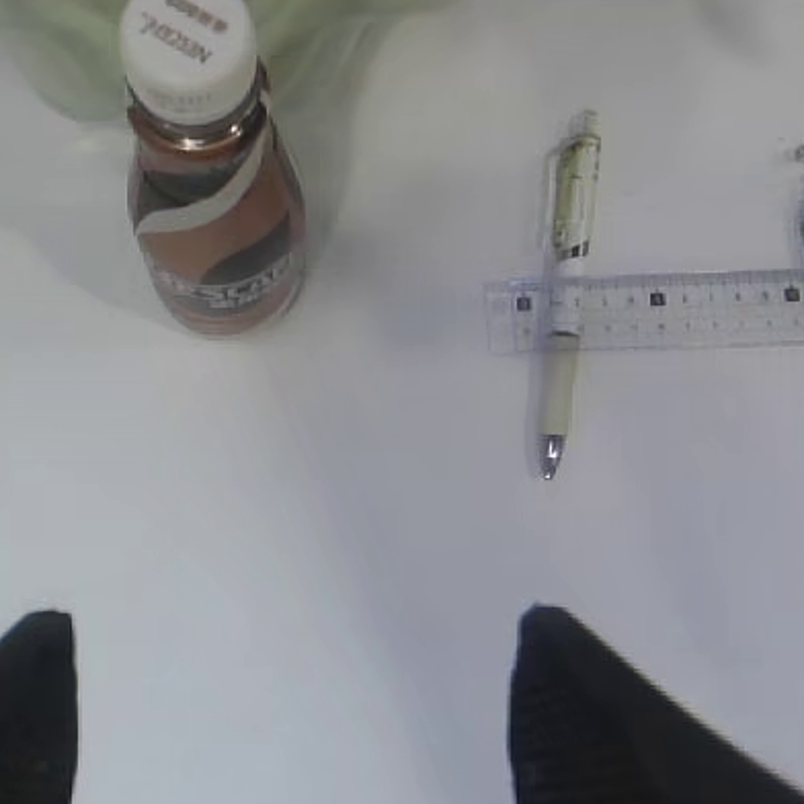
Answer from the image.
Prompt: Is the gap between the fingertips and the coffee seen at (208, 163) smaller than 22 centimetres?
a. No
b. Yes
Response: b.

